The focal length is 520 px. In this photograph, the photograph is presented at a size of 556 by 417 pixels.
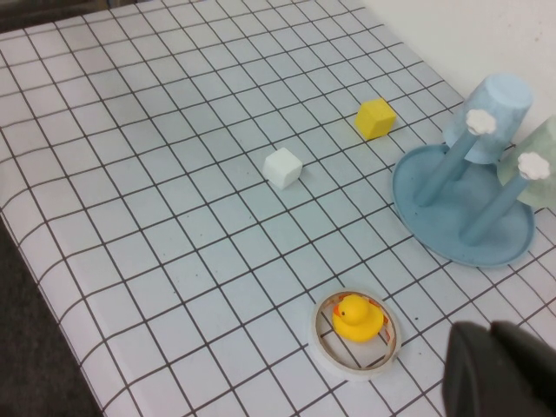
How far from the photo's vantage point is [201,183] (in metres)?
0.591

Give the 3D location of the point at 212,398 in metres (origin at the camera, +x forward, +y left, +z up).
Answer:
(0.462, 0.052, -0.161)

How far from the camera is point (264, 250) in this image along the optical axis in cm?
55.7

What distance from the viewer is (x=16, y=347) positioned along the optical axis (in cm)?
118.9

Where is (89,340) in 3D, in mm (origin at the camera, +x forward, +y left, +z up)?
(477, 165, -114)

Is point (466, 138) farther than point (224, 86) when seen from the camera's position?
No

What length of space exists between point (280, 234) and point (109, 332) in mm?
200

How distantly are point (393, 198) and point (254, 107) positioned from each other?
21.1cm

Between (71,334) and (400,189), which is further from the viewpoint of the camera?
(400,189)

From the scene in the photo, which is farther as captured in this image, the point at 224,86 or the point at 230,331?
the point at 224,86

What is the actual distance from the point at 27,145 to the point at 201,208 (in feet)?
0.662

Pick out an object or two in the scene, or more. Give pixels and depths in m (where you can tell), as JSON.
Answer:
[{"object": "white ring", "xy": [321, 343]}, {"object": "stand", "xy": [434, 218], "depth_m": 0.625}, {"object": "cup", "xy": [546, 186]}]

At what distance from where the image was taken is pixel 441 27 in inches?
30.97

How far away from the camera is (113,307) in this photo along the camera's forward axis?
0.493 m

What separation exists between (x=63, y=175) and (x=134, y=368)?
0.745 ft

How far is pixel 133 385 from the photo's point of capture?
0.458m

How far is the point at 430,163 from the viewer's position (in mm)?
673

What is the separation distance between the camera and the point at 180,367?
47.3 centimetres
